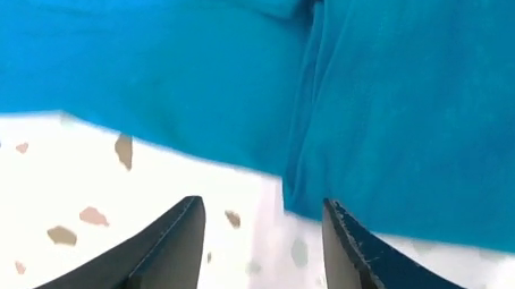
[INFO] tool tip to the cloth located at x=398, y=36 along axis: 2.8 inches.
[INFO] lateral correction for the cloth located at x=398, y=36: Right.
